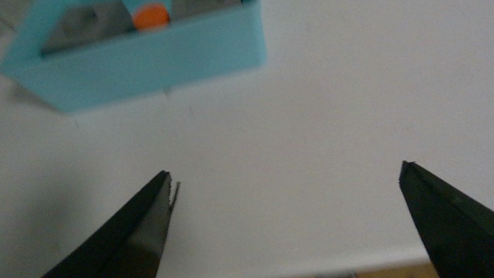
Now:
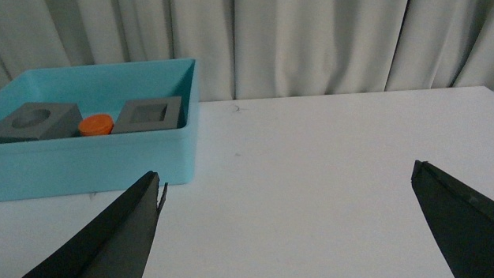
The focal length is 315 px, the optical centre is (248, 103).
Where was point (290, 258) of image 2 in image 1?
[394, 124]
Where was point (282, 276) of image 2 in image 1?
[390, 142]
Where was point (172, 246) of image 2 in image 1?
[264, 128]
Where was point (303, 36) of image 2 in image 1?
out of view
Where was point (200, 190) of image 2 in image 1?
[276, 69]
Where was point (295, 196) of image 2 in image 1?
[385, 59]
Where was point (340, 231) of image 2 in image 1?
[446, 89]
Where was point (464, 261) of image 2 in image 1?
on the gripper
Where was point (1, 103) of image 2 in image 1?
[41, 11]
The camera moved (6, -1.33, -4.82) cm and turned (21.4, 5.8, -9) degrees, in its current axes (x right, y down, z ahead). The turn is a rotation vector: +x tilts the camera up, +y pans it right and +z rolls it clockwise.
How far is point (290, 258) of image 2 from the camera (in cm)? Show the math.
Same point in image 1: (394, 124)
Lens distortion: small
Without the rotation = (394, 124) rotated by (-21.4, -5.8, 9) degrees = (356, 270)
Parallax in x = 356 - 290 = 66 px
Pixels from centre = 356 - 248 = 108 px
Depth = (focal length * move right - pixels from centre * move ahead) / parallax = (315 * 6 - 108 * (-4.82)) / 66 = (1890 - (-520.56)) / 66 = 2410.56 / 66 = 36.5 cm
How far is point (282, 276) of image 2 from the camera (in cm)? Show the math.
Same point in image 1: (390, 142)
Lens distortion: small
Without the rotation = (390, 142) rotated by (-21.4, -5.8, 9) degrees = (351, 292)
Parallax in x = 351 - 282 = 69 px
Pixels from centre = 351 - 248 = 103 px
Depth = (focal length * move right - pixels from centre * move ahead) / parallax = (315 * 6 - 103 * (-4.82)) / 69 = (1890 - (-496.46)) / 69 = 2386.46 / 69 = 34.6 cm
